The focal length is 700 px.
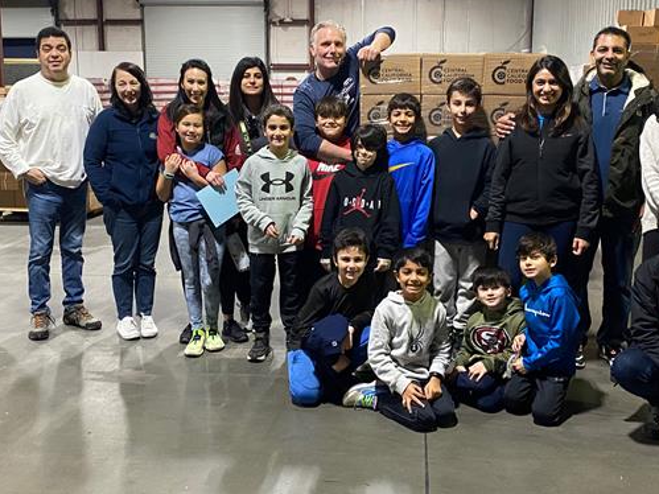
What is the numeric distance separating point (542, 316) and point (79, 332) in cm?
277

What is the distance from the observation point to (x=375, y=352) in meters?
3.08

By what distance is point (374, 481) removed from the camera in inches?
102

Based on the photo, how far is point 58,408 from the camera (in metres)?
3.25

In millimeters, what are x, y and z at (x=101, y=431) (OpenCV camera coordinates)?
(-980, 788, 3033)

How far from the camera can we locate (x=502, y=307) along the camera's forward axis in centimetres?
323

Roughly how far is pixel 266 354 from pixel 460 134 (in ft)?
5.13

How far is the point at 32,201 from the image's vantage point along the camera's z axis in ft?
13.2

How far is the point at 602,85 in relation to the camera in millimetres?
3573

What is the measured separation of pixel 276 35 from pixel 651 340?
49.4 feet

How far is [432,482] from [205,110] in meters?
2.30

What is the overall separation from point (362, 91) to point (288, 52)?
12705 millimetres

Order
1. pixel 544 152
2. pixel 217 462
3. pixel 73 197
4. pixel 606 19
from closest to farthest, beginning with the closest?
pixel 217 462 < pixel 544 152 < pixel 73 197 < pixel 606 19

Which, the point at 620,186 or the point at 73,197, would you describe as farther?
the point at 73,197

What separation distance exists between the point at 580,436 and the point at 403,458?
79 centimetres

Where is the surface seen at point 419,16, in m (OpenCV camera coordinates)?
(2.08, -5.33, 15.84)

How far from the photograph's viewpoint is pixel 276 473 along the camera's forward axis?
105 inches

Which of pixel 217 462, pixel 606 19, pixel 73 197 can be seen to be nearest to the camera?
pixel 217 462

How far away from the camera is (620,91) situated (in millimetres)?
3559

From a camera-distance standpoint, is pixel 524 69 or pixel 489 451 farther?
pixel 524 69

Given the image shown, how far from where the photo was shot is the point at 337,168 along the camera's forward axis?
367 cm

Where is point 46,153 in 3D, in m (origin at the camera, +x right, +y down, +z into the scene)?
(-1.60, -0.53, 3.94)

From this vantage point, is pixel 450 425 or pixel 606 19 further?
pixel 606 19
